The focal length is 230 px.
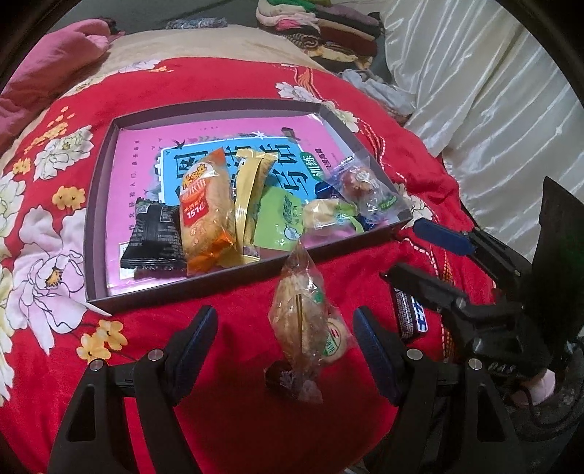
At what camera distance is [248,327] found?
148 mm

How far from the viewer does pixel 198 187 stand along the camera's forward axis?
0.151 metres

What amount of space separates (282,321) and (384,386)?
0.068m

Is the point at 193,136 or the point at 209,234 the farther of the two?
the point at 193,136

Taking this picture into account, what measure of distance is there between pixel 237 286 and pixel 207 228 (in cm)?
4.9

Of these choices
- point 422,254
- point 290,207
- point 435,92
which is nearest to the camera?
point 290,207

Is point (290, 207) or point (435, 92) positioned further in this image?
point (435, 92)

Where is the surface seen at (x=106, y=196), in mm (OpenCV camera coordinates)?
(-171, -50, 157)

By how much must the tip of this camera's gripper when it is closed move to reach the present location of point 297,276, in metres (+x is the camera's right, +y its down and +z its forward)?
(0.006, -0.018, 0.004)

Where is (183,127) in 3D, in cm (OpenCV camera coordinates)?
(-13.0, -15.4, 23.0)

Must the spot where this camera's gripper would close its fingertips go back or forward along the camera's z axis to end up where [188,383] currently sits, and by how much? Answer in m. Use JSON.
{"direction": "back", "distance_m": 0.059}

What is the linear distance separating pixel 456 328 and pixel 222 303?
14.8 cm

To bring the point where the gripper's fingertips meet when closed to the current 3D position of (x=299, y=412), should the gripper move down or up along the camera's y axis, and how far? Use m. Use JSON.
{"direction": "down", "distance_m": 0.083}

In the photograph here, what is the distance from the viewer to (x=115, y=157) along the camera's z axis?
17.9 cm

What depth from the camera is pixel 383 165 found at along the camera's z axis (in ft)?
0.928

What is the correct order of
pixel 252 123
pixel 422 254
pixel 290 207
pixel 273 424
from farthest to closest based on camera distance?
pixel 252 123, pixel 422 254, pixel 290 207, pixel 273 424

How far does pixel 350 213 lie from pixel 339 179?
0.116 ft

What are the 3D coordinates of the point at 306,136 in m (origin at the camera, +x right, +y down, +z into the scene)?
(0.025, -0.155, 0.279)

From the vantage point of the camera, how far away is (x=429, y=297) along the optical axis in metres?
0.108

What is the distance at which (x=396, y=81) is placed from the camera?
3.900 ft

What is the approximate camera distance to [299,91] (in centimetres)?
38.1

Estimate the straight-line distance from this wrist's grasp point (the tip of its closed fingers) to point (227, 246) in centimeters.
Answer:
5.1

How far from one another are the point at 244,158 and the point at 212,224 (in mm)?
88

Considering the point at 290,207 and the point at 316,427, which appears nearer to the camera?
the point at 316,427

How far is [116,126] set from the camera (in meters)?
0.182

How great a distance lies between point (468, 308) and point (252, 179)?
0.575 feet

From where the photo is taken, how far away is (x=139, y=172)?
18.5 centimetres
